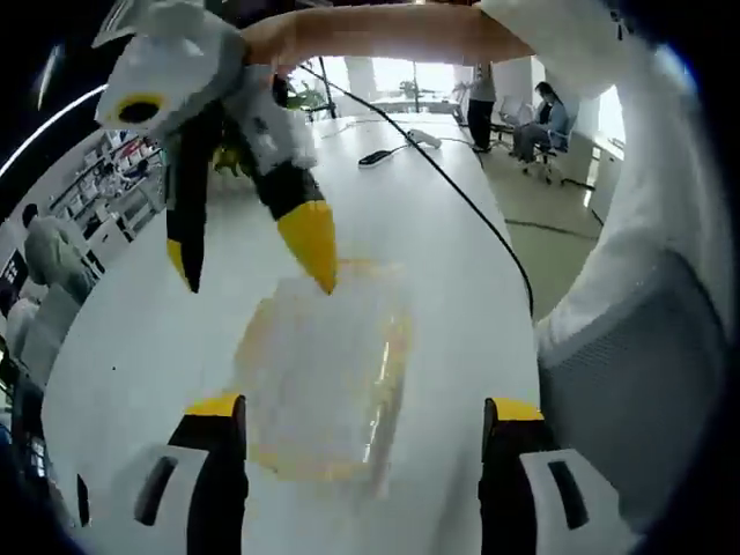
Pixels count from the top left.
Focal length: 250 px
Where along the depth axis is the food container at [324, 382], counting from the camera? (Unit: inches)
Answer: 8.4 inches
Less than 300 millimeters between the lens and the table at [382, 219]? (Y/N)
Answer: N
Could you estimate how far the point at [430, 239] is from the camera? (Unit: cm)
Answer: 33.9 centimeters
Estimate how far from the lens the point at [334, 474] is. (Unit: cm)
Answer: 15.4 centimeters
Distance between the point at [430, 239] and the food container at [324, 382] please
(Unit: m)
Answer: 0.239 meters
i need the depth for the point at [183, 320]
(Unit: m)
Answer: 0.284 meters
